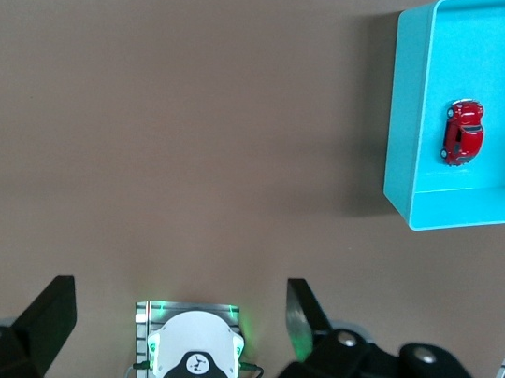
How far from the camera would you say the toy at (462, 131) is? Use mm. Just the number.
561

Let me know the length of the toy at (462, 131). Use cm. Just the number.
10.3

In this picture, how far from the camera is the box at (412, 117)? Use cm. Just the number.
50.7

